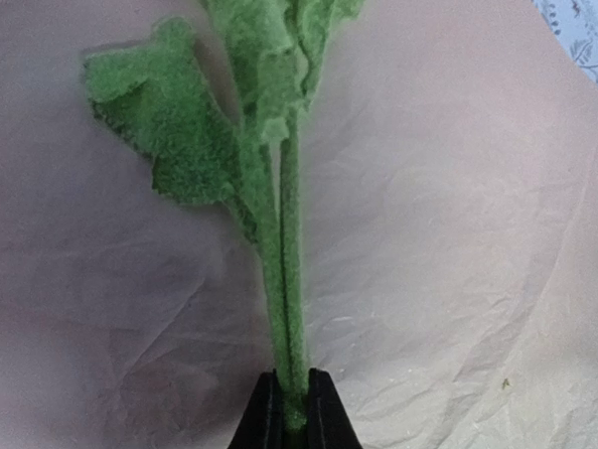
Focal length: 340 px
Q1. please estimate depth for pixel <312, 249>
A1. 3.8 in

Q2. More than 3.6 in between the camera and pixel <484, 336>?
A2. yes

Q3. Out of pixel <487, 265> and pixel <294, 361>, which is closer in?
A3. pixel <294, 361>

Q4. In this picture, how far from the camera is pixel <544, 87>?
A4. 5.1 in

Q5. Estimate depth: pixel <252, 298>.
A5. 3.6 in

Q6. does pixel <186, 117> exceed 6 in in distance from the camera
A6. no

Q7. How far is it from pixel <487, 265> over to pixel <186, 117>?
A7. 4.6 in

